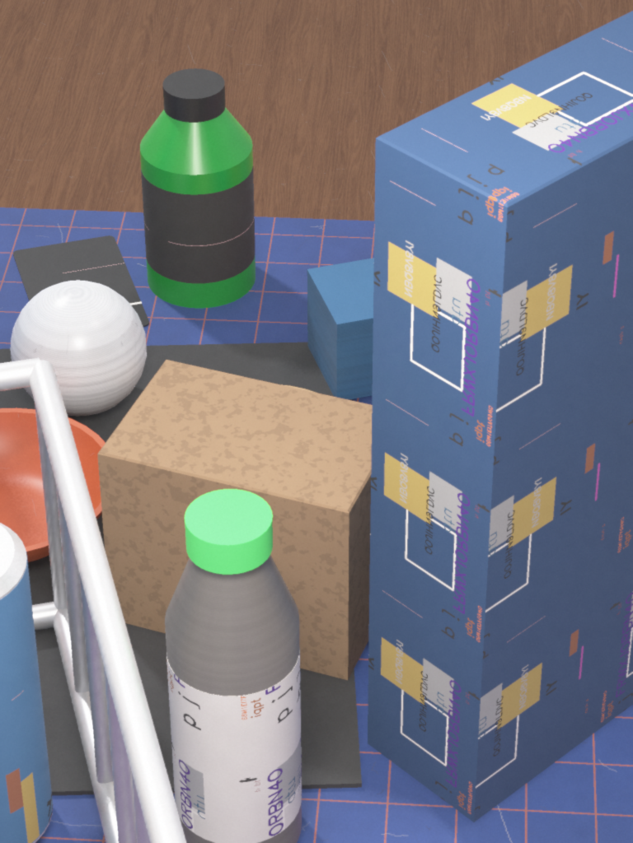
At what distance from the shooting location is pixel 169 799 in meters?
0.712

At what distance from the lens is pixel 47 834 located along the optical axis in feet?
2.910

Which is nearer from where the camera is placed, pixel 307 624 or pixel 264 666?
pixel 264 666

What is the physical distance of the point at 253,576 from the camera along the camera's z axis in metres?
0.796

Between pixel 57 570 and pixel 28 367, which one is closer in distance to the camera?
pixel 28 367

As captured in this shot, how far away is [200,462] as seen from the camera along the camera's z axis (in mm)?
919

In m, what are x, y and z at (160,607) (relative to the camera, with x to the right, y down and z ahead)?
(-0.065, 0.078, 0.964)

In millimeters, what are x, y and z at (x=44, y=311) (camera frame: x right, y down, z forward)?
(-124, -50, 1058)

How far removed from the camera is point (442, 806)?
898 millimetres

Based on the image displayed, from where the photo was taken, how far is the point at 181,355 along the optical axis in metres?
1.132

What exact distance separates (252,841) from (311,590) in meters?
0.113

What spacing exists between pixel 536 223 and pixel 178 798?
269mm

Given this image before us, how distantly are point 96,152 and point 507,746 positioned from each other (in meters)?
2.126

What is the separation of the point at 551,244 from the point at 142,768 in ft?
0.696

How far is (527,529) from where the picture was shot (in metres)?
0.818

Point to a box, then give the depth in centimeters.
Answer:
(260, 456), 92.2 centimeters

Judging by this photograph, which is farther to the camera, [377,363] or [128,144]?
[128,144]

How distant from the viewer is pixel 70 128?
2975 mm
